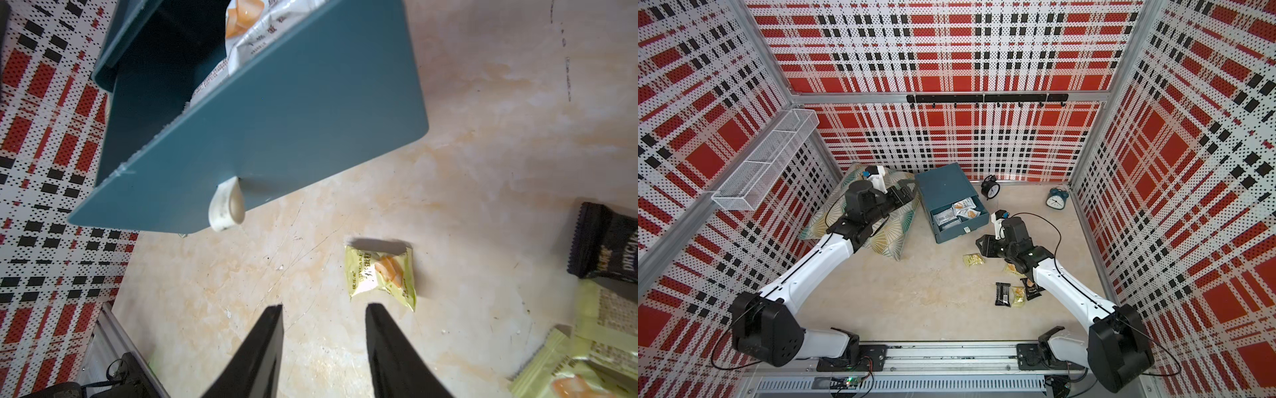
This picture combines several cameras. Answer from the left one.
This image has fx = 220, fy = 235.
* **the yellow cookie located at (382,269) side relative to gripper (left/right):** right
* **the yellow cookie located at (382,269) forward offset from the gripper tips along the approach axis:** 9.8 cm
